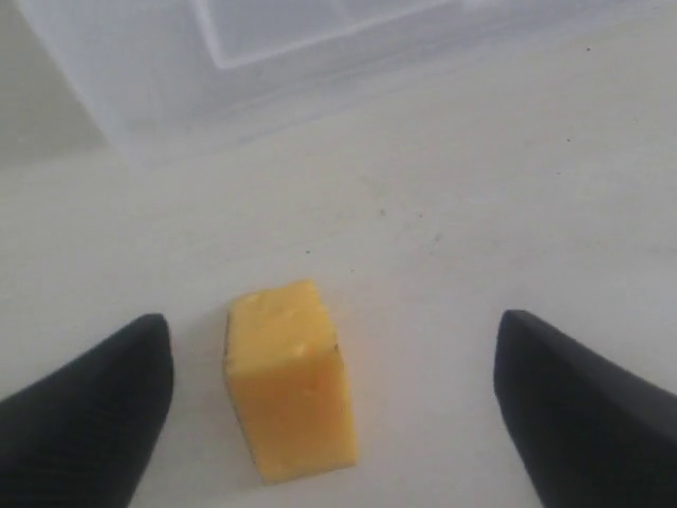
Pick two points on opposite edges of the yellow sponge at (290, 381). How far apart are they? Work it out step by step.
Real size: about 3.5 cm
Edges: (230, 396), (345, 368)
Apparent size = sqrt((345 - 230)^2 + (396 - 368)^2) = 118 px
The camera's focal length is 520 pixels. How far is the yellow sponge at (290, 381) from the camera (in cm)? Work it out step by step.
Distance from the camera = focal length * real size / apparent size = 520 * 3.5 / 118 = 15.4 cm
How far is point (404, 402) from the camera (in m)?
0.19
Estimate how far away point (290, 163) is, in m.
0.27
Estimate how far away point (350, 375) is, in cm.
19.7
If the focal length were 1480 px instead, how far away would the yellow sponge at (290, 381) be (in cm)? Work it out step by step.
Distance from the camera = focal length * real size / apparent size = 1480 * 3.5 / 118 = 43.9 cm
